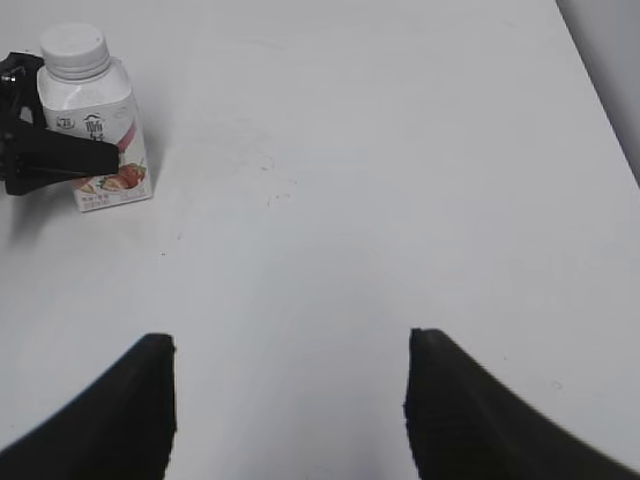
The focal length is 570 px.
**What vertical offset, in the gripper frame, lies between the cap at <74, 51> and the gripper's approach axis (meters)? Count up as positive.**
0.044

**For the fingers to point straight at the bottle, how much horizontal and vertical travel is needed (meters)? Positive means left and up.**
(0.122, 0.023)

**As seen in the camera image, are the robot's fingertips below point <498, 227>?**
yes

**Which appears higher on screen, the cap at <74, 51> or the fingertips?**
the cap at <74, 51>

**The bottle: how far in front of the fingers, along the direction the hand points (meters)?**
0.261

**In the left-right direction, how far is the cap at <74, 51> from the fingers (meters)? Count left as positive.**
0.123

